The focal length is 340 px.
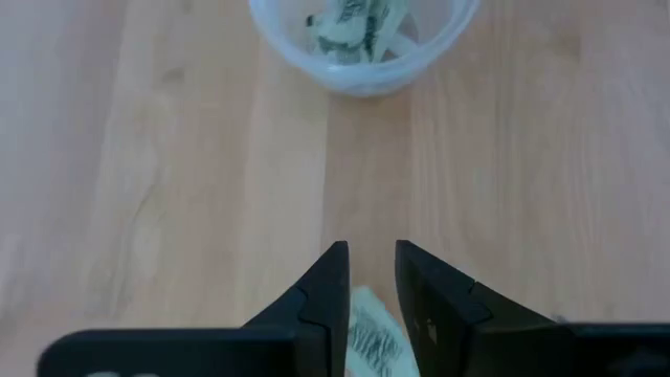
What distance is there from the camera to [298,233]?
0.605 ft

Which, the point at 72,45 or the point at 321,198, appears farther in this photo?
the point at 72,45

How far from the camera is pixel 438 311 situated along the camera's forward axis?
0.071m

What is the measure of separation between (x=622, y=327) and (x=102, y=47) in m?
0.282

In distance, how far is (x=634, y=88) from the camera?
17.9 cm

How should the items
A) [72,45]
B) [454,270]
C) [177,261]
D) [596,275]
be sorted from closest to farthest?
[454,270]
[596,275]
[177,261]
[72,45]

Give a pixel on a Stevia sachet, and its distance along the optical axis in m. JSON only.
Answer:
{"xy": [369, 334], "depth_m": 0.168}

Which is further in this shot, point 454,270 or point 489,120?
point 489,120

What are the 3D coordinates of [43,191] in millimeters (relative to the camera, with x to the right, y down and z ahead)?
(-181, -1, 206)

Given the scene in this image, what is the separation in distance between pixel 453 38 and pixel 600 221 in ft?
0.387

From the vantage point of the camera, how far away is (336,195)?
0.186m

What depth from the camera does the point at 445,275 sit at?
79 millimetres

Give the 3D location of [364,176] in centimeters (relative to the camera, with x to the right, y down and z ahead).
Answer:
(1.5, -0.9, 18.6)

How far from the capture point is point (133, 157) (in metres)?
0.203

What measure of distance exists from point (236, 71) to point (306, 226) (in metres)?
0.104

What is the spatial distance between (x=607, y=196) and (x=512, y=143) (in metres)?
0.053

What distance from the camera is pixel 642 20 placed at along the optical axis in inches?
7.27

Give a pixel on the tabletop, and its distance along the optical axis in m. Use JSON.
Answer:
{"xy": [158, 189], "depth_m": 0.198}

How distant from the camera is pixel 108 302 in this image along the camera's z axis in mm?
189
